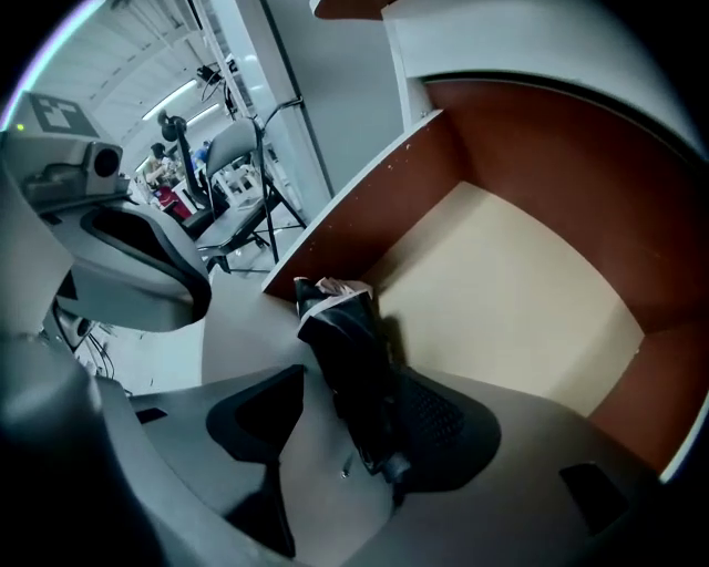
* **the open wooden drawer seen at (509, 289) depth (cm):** 11.8
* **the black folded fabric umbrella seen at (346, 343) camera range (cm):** 13.1
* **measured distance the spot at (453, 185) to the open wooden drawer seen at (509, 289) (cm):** 14.3
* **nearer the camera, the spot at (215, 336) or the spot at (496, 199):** spot at (215, 336)
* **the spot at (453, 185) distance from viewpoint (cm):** 17.6
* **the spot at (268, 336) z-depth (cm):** 14.1
